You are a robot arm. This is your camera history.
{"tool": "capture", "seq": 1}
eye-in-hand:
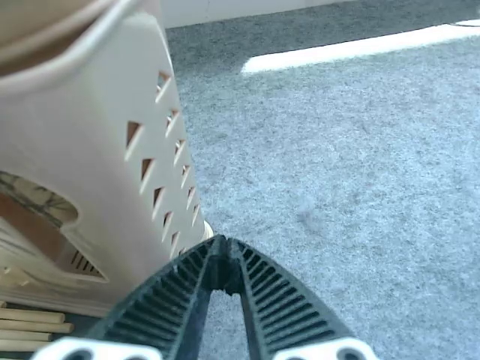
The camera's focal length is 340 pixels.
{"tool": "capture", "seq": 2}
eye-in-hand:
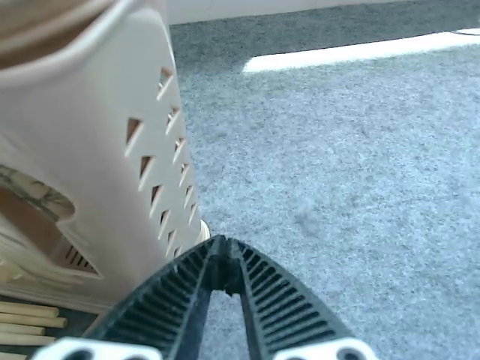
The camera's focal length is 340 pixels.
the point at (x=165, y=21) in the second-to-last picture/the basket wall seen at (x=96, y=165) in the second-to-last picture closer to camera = basket wall seen at (x=96, y=165) in the second-to-last picture
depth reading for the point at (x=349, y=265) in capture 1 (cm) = 20
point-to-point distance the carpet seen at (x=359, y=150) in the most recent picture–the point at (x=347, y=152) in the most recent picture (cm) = 1
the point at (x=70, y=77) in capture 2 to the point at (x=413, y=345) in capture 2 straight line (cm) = 19
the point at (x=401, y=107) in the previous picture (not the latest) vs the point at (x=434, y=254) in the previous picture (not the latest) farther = point at (x=401, y=107) in the previous picture (not the latest)
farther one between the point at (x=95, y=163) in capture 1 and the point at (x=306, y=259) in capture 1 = point at (x=306, y=259) in capture 1
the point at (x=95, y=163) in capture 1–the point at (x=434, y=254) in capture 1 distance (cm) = 20
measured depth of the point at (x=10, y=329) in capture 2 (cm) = 18
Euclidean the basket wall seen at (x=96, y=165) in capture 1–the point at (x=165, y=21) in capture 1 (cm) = 37
